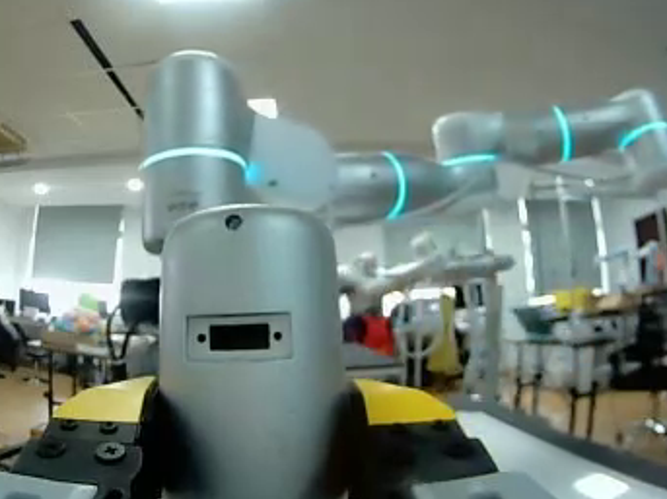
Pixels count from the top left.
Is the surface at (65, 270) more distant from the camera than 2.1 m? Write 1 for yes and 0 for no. 1
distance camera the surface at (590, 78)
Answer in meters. Depth: 2.85 m.
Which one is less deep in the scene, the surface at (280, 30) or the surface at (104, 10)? The surface at (104, 10) is closest.
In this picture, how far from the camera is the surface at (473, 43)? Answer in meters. Roughly 2.50 m.
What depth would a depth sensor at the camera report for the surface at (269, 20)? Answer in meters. About 2.20 m.
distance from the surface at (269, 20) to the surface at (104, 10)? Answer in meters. 1.02 m or so.
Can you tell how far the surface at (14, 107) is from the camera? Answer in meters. Looks like 2.61 m.
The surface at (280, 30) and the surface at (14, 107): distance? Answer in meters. Roughly 2.45 m in a straight line.
